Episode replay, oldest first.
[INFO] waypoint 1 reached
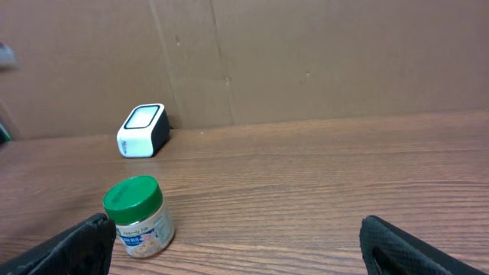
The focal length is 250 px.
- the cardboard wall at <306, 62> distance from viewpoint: 55.7 centimetres
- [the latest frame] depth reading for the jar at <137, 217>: 28.1 centimetres
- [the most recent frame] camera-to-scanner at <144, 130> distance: 55.1 centimetres
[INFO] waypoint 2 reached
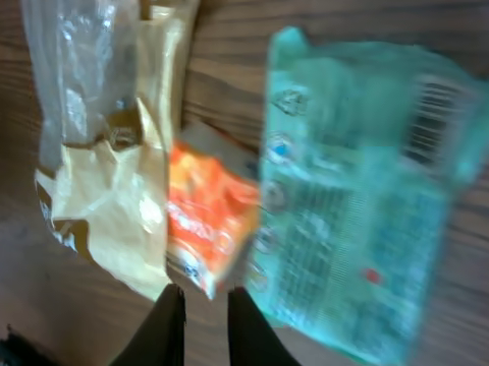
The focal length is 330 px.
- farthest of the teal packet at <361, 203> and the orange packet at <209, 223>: the orange packet
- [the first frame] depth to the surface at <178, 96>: 65.6 centimetres
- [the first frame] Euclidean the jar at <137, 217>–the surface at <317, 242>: 21.2 centimetres
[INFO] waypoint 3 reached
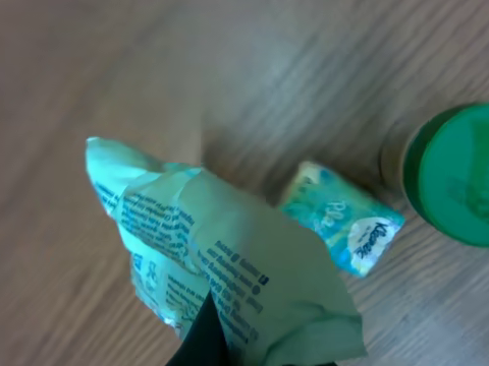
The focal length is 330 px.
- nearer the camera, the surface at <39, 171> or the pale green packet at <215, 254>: the pale green packet at <215, 254>
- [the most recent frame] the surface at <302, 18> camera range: 22.5 centimetres
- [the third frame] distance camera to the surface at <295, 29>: 22.7 centimetres
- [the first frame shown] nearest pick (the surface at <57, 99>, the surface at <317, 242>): the surface at <317, 242>
